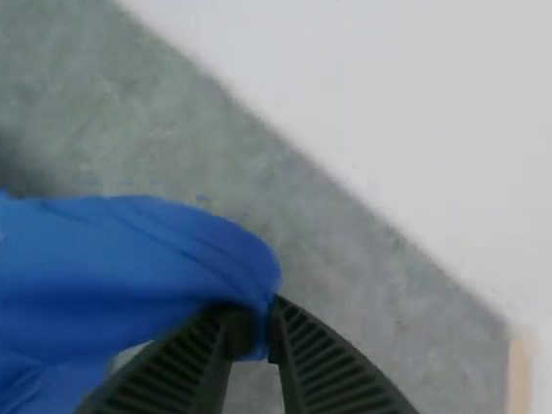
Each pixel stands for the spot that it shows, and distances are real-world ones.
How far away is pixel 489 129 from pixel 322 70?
0.387 ft

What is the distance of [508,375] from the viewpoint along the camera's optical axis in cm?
44.9

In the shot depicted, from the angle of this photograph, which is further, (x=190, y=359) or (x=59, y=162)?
(x=59, y=162)

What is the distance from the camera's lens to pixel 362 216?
379 millimetres

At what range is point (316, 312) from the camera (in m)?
0.319

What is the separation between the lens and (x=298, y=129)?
1.140ft

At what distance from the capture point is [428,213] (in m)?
0.373

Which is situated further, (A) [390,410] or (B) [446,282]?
(B) [446,282]

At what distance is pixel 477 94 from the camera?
27.5 centimetres

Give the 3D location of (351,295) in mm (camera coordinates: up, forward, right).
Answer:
(-71, 345, 60)

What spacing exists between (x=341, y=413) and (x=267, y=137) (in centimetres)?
27.2

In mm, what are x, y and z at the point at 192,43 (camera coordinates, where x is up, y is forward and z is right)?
(115, 313, -58)

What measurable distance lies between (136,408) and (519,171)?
1.006 feet

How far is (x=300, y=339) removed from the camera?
10.3 centimetres

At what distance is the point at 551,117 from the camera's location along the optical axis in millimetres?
268

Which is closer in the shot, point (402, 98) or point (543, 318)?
point (402, 98)

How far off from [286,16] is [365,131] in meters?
0.101
